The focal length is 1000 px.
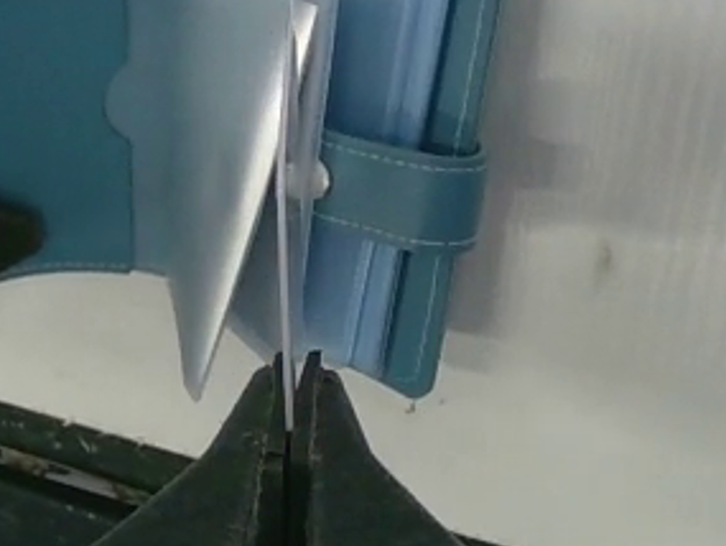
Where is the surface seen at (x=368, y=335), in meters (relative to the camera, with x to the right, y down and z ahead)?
(0.001, 0.014, 0.228)

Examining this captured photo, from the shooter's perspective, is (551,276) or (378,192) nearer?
(378,192)

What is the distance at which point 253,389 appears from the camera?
0.14m

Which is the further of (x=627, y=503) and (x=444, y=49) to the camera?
(x=627, y=503)

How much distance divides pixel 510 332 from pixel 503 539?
6.2cm

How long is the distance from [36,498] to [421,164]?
210mm

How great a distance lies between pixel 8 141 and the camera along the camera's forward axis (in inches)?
9.66

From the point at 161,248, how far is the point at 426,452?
0.296 feet

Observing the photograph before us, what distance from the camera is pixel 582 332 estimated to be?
0.24m

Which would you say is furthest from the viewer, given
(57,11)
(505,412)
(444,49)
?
(505,412)

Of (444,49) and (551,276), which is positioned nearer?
(444,49)

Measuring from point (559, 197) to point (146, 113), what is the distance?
106 millimetres

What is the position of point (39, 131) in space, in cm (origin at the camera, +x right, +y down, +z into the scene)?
(-8.1, -3.6, 24.9)

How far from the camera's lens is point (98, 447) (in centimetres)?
32.2

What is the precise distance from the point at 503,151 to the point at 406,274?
0.122 feet

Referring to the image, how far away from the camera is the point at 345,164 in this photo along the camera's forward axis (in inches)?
8.24

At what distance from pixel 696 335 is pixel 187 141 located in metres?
0.13

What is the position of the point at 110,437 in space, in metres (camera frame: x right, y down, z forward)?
(-0.081, 0.052, 0.318)

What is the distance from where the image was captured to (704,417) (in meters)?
0.24

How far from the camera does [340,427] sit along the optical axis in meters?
0.12

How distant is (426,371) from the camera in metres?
0.23

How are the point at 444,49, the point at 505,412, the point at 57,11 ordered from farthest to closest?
1. the point at 505,412
2. the point at 57,11
3. the point at 444,49

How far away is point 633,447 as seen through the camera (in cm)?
24.7
